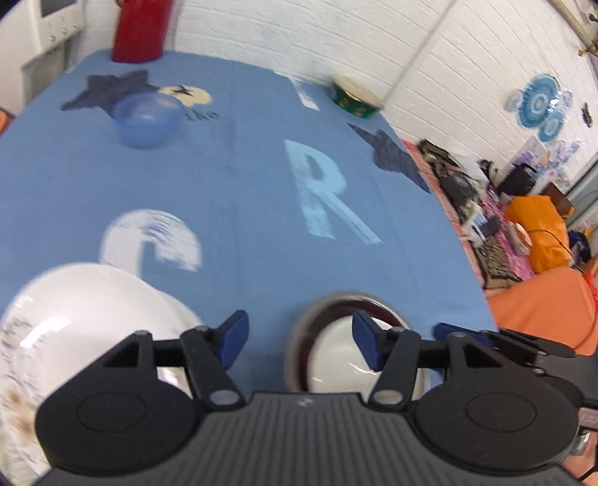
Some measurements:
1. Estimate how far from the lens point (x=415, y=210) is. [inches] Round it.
19 inches.
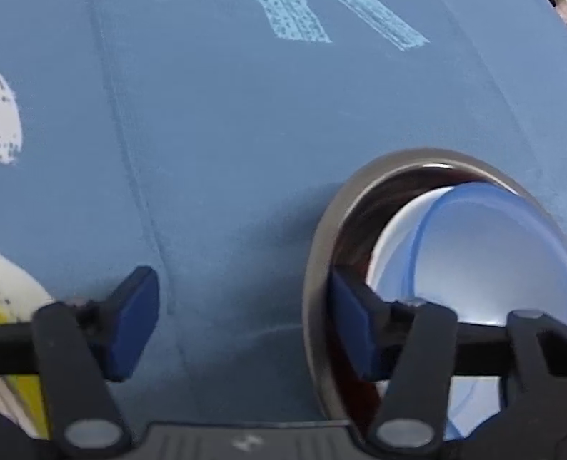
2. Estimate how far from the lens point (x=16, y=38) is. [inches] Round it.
8 inches.
